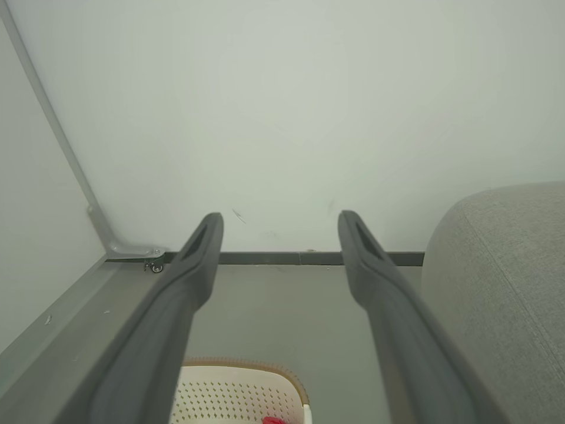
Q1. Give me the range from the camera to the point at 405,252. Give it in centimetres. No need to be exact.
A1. 80

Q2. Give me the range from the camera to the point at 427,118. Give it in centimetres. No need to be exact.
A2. 62

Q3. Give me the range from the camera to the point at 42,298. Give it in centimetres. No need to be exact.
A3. 73

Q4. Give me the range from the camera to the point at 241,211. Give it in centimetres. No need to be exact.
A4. 83

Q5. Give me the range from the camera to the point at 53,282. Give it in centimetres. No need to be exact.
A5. 76

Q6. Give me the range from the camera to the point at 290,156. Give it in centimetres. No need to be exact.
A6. 72

